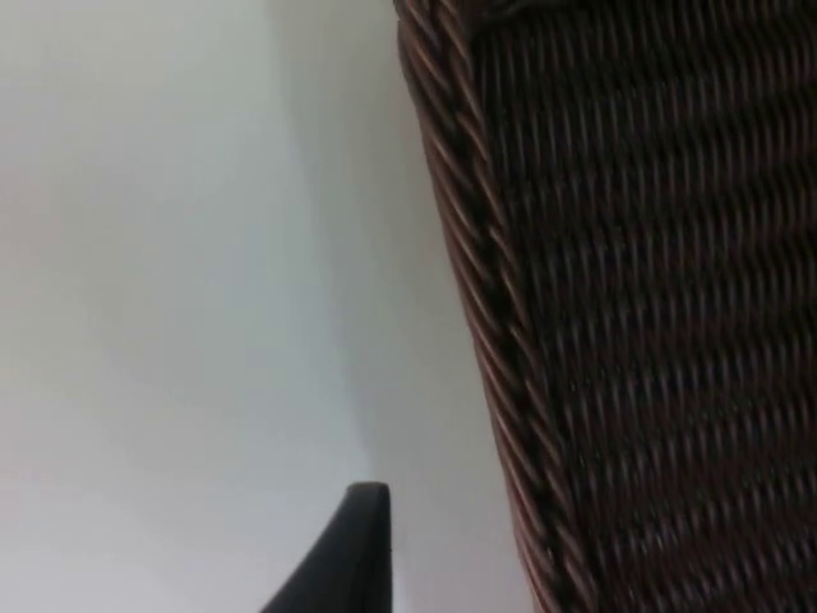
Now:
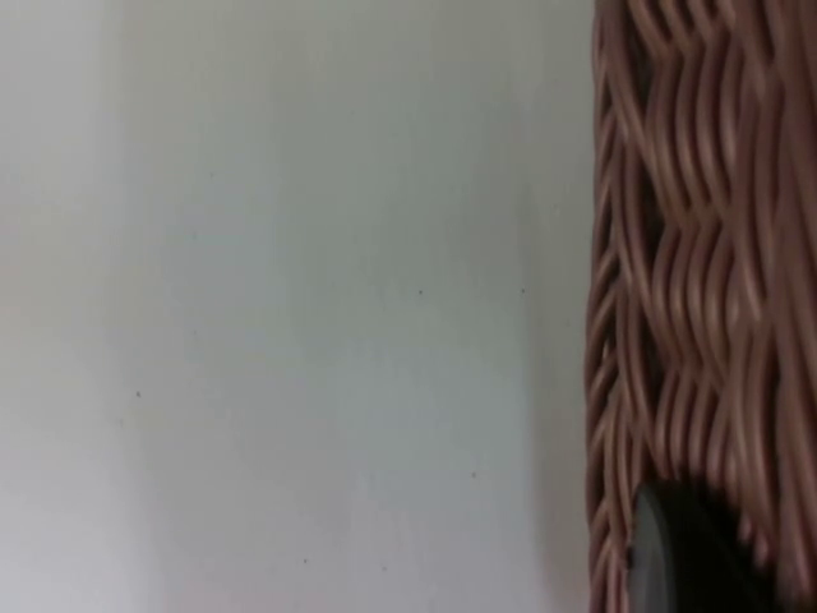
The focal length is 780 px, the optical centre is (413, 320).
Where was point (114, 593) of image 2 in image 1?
out of view
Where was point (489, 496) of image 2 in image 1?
out of view
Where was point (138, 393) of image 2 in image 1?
out of view
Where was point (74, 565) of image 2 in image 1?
out of view
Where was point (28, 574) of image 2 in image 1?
out of view
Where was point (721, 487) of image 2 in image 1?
moved
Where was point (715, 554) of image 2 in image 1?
on the gripper
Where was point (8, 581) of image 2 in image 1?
out of view
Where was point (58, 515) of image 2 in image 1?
out of view
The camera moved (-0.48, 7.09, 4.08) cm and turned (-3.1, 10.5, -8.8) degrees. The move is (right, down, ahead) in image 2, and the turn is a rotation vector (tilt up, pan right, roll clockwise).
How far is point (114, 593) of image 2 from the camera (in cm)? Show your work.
In image 1: out of view, so can't triangulate
Depth by eye: about 21.4 cm
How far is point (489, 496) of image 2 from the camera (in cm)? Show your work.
In image 1: out of view, so can't triangulate
Depth by eye: about 25.1 cm
